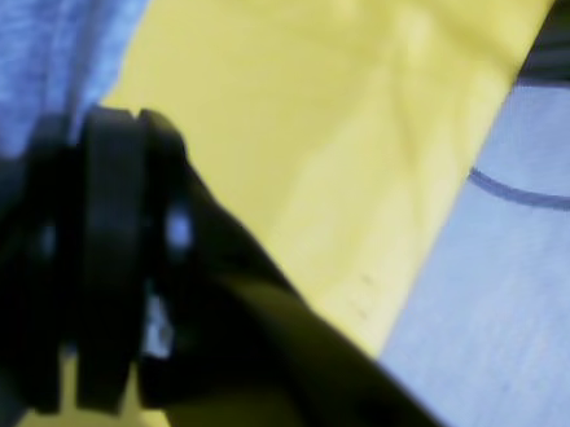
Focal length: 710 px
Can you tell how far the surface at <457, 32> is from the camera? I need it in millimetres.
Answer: 302 mm
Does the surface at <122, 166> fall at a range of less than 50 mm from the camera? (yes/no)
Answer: no
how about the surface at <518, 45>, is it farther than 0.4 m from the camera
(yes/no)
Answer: no
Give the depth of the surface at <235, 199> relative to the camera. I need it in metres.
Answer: 0.263 m
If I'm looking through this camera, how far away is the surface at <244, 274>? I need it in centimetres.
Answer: 9.2 cm
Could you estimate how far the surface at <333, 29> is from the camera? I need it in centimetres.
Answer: 27.9 cm
